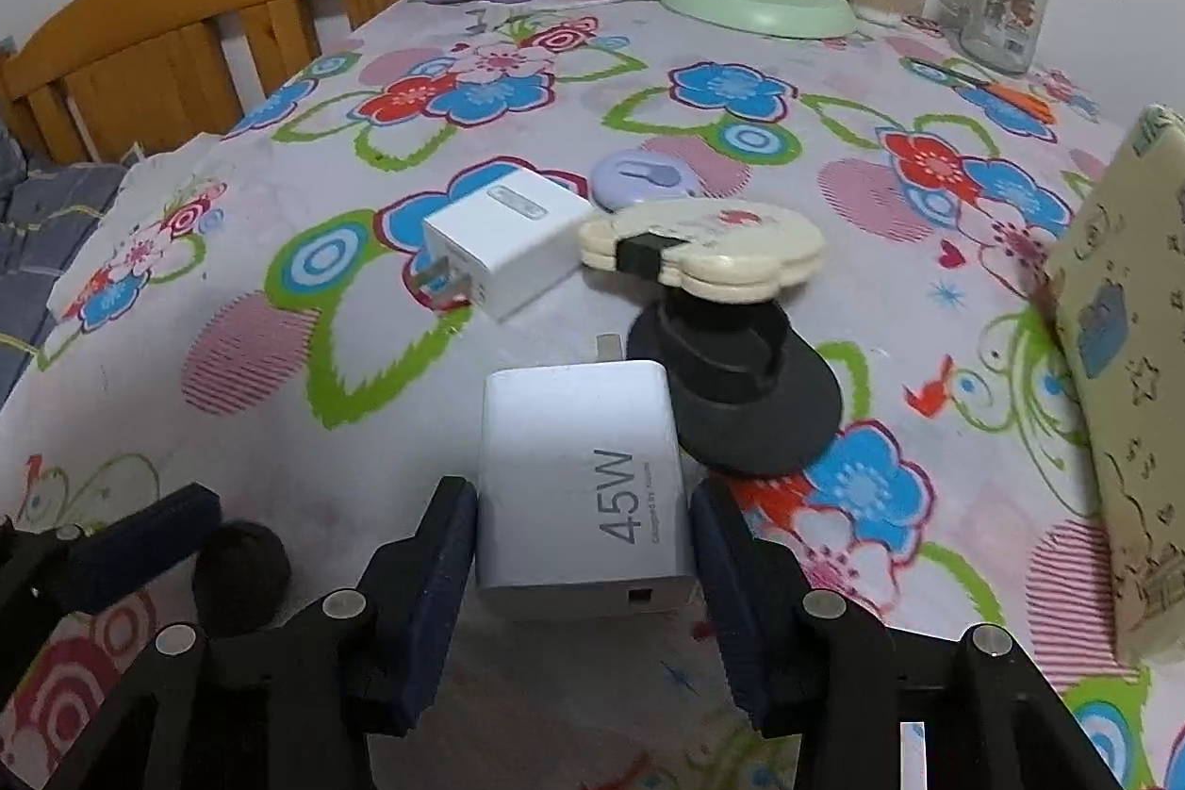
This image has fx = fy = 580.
width of the smaller white plug adapter?
Answer:
5.3cm
Say which is more distant from the camera: the lilac round disc or the cream paw-shaped holder.
Answer:
The lilac round disc
Tell me the distance from the camera to the smaller white plug adapter.
Answer:
17.9cm
